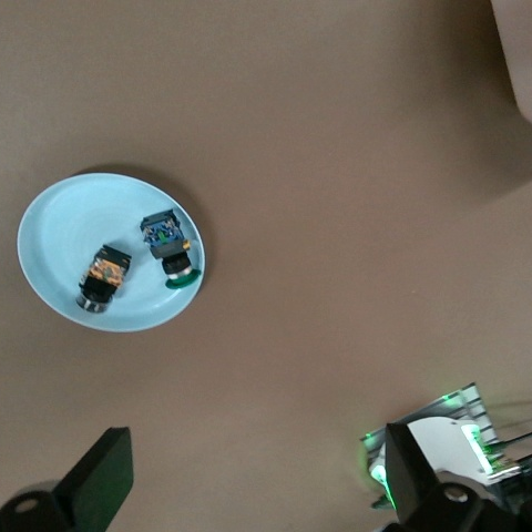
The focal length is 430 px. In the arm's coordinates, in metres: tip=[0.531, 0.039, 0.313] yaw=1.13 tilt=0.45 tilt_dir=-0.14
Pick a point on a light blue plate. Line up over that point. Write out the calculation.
Light blue plate: at (89, 211)
Spot straight below the gripper: (232, 177)
Offset right in the image ≈ -0.150 m
Offset up in the image ≈ -0.025 m
Image right, in the arm's axes = (cos(yaw), sin(yaw)) = (cos(1.13), sin(1.13)) = (0.427, 0.904)
Image up, in the arm's axes = (-sin(yaw), cos(yaw)) = (-0.904, 0.427)
Move = offset right · image right + offset up · image up = -0.150 · (0.427, 0.904) + (-0.025) · (-0.904, 0.427) = (-0.041, -0.146) m
New position = tip + move = (0.531, 0.039) + (-0.041, -0.146) = (0.490, -0.107) m
Distance to move = √((-0.041)² + (-0.146)²) = 0.152 m
Lined up before moving (within 0.02 m)? 0.152 ≥ 0.02, so no
